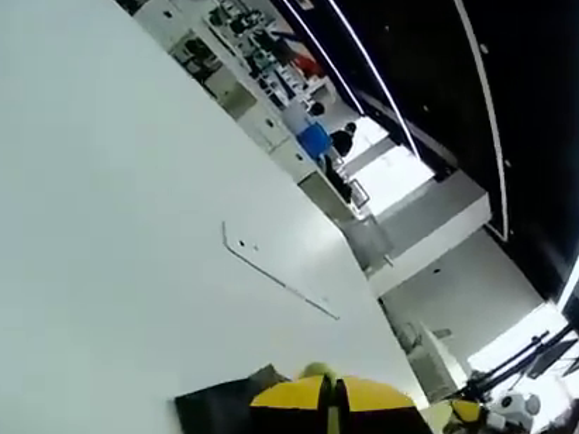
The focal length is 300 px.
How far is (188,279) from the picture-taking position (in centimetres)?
26.5

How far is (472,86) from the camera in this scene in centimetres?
269.8

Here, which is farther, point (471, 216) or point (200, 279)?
point (471, 216)

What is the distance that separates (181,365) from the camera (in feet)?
0.618

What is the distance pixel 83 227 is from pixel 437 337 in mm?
3518

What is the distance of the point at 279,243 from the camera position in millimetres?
537

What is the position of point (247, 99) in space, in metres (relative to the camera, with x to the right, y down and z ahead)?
(-0.363, -0.963, 2.292)

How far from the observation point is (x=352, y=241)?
2982 millimetres

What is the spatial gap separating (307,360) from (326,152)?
8.824 feet

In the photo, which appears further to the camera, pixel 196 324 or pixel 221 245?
pixel 221 245

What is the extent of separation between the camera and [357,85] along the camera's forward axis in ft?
20.285

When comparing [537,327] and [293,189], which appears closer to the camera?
[293,189]

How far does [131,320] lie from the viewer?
179mm

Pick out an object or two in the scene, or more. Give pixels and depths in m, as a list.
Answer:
- garment [220, 409]: 0.175 m
- white table [76, 245]: 0.175 m

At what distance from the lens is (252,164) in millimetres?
736

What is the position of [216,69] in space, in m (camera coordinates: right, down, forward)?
(-1.176, -2.275, 4.100)

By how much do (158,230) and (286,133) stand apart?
7.037 ft

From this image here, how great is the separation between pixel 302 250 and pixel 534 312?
4.974 metres
